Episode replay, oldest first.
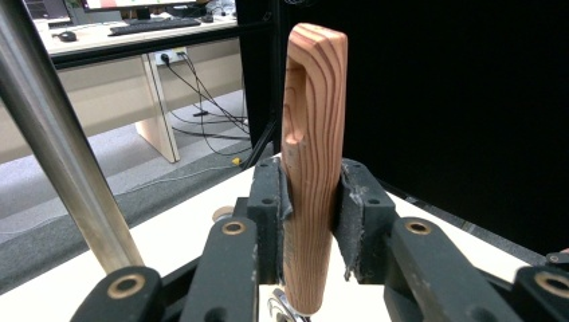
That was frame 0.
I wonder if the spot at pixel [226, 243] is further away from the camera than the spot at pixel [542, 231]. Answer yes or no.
No.
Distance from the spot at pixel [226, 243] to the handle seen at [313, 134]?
Approximately 38 mm.
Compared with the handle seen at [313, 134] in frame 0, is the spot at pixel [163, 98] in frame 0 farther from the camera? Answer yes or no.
Yes.
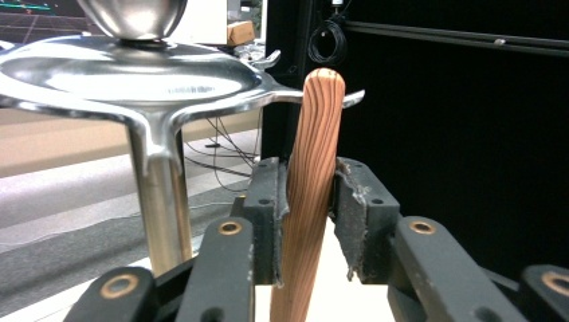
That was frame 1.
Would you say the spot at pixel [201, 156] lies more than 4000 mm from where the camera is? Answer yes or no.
No.
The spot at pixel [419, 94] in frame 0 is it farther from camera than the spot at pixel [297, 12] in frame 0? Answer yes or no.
No.
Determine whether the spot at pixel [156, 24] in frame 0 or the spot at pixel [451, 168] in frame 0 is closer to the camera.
The spot at pixel [451, 168] in frame 0.
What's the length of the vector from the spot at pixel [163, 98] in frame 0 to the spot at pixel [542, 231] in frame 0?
Approximately 1840 mm.
